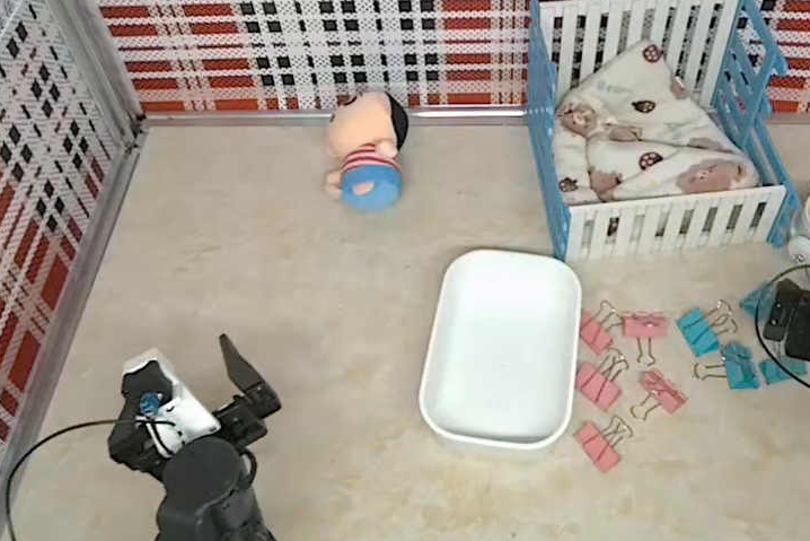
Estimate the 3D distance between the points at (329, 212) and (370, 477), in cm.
37.3
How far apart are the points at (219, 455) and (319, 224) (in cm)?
50.2
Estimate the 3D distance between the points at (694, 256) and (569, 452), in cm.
31.9
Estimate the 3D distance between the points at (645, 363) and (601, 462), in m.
0.142
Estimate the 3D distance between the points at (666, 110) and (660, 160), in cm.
12.6
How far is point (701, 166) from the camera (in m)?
1.056
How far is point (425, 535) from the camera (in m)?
0.855
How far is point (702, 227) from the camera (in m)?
1.049
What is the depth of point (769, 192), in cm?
102.0
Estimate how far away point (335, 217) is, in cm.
111.7
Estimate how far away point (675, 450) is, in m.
0.925
